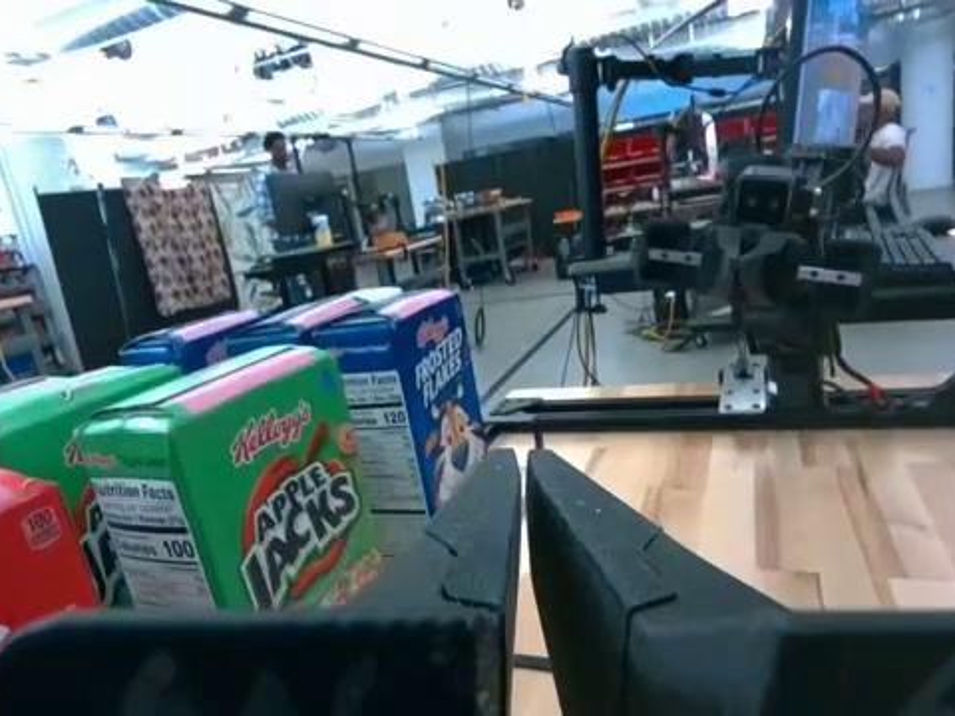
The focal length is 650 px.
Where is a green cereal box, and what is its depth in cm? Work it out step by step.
Pixel: (221, 454)
Opposite edges: (109, 523), (352, 463)
Size in pixels = sqrt((352 - 109)^2 + (523 - 463)^2) = 250 px
Physical size: about 8.0 cm
Distance = focal length * physical size / size in pixels = 650 * 8.0 / 250 = 20.8 cm
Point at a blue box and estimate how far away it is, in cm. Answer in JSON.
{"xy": [190, 347], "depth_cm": 31.4}
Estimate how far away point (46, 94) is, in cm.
489.9
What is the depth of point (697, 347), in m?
3.96
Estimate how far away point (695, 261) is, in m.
0.57
